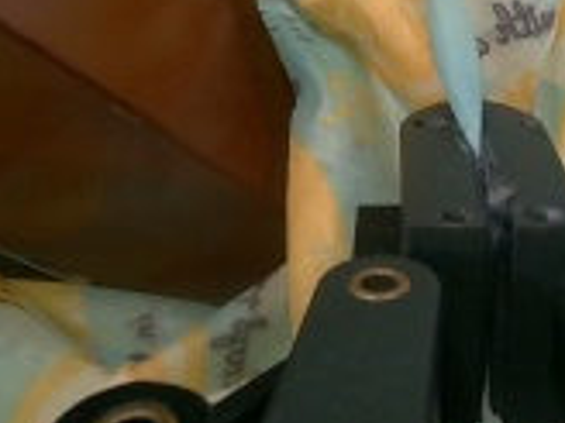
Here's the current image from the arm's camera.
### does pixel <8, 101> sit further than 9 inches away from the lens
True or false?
False

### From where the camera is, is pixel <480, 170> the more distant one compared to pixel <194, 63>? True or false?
False

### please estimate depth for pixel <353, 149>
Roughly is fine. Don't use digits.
Four inches

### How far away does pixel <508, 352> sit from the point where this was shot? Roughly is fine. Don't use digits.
Three inches

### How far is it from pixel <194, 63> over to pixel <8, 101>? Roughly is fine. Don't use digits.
One inch

